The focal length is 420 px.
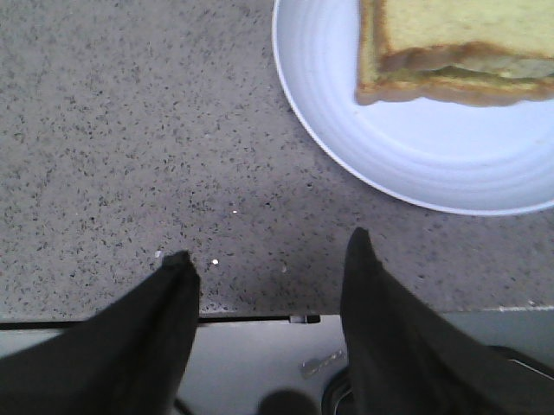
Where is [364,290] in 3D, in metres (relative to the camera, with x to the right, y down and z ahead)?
(0.022, 0.025, 0.105)

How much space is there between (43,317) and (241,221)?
0.433ft

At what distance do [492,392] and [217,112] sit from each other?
0.243m

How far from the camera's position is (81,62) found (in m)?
0.299

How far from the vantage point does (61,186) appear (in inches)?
10.93

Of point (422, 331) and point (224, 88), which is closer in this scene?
point (422, 331)

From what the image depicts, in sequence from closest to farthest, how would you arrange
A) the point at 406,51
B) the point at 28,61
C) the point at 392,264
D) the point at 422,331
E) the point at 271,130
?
1. the point at 422,331
2. the point at 406,51
3. the point at 392,264
4. the point at 271,130
5. the point at 28,61

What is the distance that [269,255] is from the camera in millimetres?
255

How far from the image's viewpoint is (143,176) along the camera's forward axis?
274 mm

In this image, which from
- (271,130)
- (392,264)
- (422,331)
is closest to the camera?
(422,331)

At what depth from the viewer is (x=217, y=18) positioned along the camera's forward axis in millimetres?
299

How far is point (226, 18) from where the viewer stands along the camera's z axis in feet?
0.979

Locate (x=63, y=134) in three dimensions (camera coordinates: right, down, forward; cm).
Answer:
(-14.3, -3.6, 28.6)

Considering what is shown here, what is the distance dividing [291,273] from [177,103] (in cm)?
13.5

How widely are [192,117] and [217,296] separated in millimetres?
117

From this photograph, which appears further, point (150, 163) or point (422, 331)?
point (150, 163)

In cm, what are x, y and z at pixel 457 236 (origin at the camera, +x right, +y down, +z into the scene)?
(10.6, 2.8, 25.1)

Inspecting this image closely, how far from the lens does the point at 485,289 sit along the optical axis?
243mm

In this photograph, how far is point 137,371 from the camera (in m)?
0.077

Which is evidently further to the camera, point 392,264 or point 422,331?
point 392,264

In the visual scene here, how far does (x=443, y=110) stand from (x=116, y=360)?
253 millimetres

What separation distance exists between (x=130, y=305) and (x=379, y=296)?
5.3cm

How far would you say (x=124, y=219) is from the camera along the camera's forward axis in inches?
10.58
